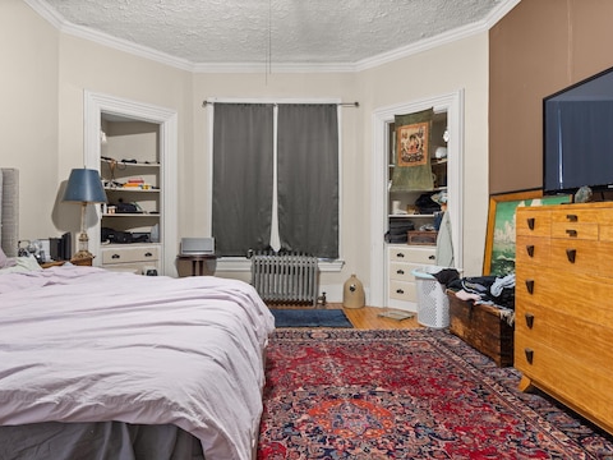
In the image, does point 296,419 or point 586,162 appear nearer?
point 296,419

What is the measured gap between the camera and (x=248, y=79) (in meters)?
4.55

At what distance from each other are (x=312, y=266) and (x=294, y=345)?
1603 mm

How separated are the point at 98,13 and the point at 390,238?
350 centimetres

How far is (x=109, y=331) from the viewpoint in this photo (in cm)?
115

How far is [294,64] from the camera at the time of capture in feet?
14.9

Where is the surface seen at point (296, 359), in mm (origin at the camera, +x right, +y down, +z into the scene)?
(-68, 841, 2650)

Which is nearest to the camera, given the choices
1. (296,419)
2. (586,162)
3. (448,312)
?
(296,419)

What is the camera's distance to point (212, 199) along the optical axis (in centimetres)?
454

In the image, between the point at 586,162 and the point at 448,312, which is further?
the point at 448,312

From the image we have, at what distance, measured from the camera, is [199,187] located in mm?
4562

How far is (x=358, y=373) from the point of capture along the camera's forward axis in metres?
2.44

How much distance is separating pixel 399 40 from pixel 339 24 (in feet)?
2.33

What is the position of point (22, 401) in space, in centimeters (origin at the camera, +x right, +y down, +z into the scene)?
(-58, 35, 79)

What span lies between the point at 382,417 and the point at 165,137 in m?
3.55

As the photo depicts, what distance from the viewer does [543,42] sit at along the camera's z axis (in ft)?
10.1

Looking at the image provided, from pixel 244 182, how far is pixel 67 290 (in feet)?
9.76

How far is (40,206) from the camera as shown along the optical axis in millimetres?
3322

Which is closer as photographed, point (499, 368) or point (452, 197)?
point (499, 368)

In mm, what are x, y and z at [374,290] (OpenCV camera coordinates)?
(739, 665, 4544)

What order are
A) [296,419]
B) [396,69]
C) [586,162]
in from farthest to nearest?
[396,69], [586,162], [296,419]

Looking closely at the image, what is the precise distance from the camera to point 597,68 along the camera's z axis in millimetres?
2554

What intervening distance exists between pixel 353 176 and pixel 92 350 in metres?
3.90
